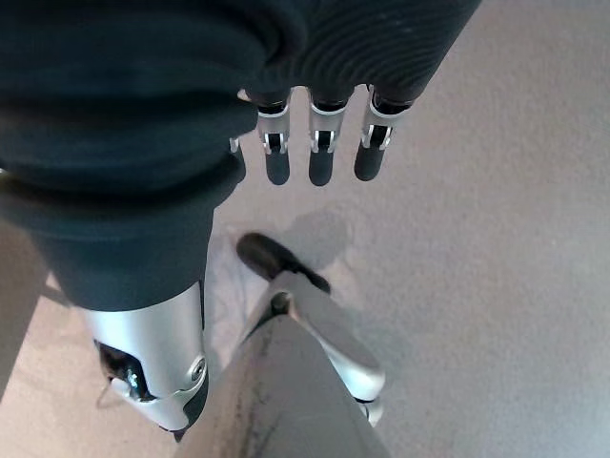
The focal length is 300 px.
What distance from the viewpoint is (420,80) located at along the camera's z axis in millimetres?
102

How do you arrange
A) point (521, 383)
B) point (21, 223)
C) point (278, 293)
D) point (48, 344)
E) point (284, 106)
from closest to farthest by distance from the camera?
point (21, 223) → point (284, 106) → point (278, 293) → point (521, 383) → point (48, 344)

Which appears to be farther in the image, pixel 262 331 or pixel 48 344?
pixel 48 344

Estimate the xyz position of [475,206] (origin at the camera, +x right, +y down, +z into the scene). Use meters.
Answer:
(0.338, -0.067, 0.552)

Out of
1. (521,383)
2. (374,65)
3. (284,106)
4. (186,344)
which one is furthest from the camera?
(521,383)

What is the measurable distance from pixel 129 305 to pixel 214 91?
0.064 meters

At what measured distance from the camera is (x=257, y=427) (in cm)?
12.9

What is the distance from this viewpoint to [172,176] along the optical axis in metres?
0.067

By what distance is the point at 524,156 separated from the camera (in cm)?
54.7

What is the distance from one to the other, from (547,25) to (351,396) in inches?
30.48

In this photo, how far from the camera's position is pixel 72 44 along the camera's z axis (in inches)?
1.84

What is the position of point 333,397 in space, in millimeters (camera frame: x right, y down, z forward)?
(22, 79, 155)

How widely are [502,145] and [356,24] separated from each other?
62.1cm

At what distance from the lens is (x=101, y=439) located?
60.2 cm

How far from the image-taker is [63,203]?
0.199 ft

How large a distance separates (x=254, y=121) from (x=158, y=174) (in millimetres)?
29

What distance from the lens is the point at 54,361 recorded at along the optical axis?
61.0 cm

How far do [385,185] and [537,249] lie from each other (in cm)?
28.7

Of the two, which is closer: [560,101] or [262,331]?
[262,331]

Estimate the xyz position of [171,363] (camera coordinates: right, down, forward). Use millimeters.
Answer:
(-45, 45, 114)

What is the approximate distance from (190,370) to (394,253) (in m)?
0.498

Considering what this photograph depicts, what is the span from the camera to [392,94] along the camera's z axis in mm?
114

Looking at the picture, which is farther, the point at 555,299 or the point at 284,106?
the point at 555,299
